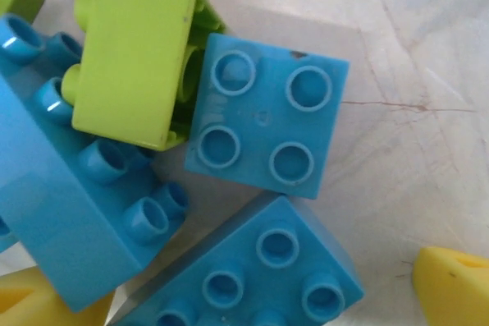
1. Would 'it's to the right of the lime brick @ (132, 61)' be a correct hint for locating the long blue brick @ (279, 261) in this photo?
yes
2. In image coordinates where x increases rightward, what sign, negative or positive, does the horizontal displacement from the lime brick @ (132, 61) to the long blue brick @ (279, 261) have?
positive
